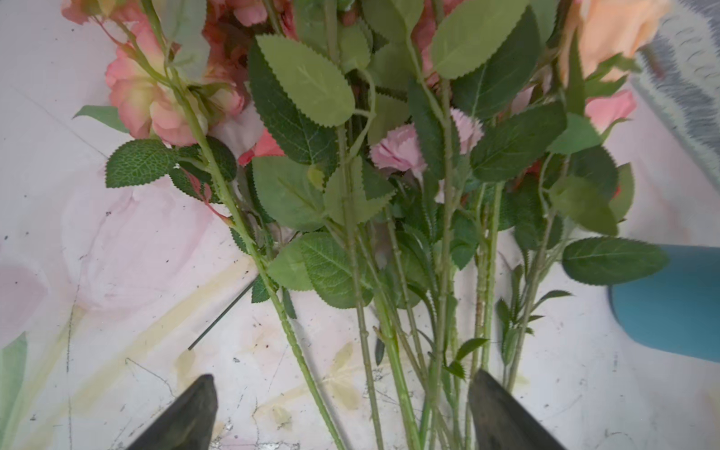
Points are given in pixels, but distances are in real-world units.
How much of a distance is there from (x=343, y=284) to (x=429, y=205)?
72 millimetres

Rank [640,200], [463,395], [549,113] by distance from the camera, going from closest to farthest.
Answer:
[549,113], [463,395], [640,200]

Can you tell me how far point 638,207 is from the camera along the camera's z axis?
35.8 centimetres

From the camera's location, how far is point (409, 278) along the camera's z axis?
0.683 ft

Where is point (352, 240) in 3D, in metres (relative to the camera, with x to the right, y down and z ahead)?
(-0.005, 0.008, 0.173)

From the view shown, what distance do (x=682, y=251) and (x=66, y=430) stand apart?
50.8 centimetres

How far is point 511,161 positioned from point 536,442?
12.6 cm

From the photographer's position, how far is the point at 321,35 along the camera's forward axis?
6.08 inches

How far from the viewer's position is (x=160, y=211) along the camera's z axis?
0.206 metres

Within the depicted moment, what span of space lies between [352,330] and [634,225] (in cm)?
33.7

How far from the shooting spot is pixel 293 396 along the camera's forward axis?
230 mm

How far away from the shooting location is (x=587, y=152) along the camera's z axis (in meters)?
0.226

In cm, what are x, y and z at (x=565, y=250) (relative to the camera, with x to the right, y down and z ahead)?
(14.4, 1.6, 22.4)

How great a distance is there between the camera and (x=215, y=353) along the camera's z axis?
214 millimetres

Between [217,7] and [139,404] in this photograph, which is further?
[139,404]

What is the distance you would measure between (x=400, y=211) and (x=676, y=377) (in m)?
0.396

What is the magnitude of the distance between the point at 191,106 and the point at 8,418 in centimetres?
21.1

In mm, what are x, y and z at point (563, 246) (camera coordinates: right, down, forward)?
(148, 14, 232)

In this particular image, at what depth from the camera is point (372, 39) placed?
177mm

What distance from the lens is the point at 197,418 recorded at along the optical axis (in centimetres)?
8.3

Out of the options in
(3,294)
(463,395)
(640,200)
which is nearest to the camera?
(3,294)

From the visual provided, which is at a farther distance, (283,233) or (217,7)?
(283,233)

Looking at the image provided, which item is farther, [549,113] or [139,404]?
[139,404]
